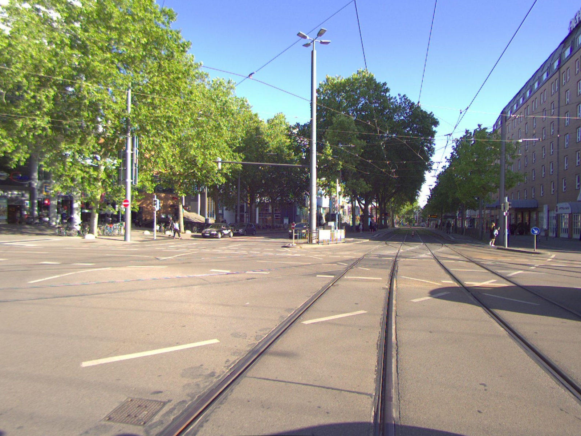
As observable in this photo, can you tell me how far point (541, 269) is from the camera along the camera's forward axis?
1272cm

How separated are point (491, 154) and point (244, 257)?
26.3 metres

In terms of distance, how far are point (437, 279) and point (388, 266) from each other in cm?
317

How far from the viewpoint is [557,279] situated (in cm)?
1041

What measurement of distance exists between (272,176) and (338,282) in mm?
49592

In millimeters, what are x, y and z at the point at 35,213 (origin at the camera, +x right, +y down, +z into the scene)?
(-36579, -690, 50005)

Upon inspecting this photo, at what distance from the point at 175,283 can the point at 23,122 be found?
23.5 m

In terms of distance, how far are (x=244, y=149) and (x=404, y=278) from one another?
3720cm

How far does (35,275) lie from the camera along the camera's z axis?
9.38 metres

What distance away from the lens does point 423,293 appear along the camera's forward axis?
7958 mm

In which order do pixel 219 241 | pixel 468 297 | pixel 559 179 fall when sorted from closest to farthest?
1. pixel 468 297
2. pixel 219 241
3. pixel 559 179

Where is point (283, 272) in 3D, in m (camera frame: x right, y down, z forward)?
(-0.22, 1.61, 10.96)

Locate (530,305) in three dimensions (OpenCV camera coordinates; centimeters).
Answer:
(456, 160, 695)

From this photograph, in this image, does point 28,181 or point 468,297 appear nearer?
point 468,297

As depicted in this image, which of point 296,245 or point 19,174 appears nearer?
point 296,245

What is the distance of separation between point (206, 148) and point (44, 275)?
91.8 ft

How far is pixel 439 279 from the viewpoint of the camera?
33.1 feet

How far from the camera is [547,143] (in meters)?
53.7

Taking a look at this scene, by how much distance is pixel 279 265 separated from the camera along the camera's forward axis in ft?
41.9

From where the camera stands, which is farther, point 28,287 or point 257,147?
point 257,147

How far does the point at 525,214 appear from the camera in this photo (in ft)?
203

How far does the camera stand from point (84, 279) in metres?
8.94

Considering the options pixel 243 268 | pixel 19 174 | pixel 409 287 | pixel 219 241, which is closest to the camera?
pixel 409 287
